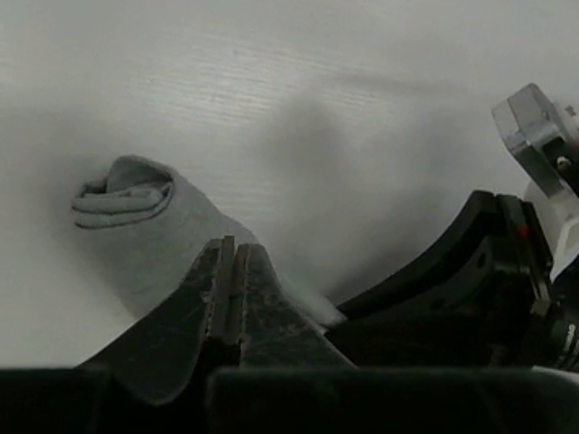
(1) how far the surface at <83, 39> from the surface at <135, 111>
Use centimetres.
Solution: About 4.3 cm.
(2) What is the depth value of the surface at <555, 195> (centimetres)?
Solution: About 28.2 cm.
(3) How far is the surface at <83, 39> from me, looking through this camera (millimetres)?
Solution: About 300 mm.
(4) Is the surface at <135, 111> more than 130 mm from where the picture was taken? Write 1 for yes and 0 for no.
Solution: 1
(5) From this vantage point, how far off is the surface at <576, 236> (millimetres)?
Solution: About 286 mm.
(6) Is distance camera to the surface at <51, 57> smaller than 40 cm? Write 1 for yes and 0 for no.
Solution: 1
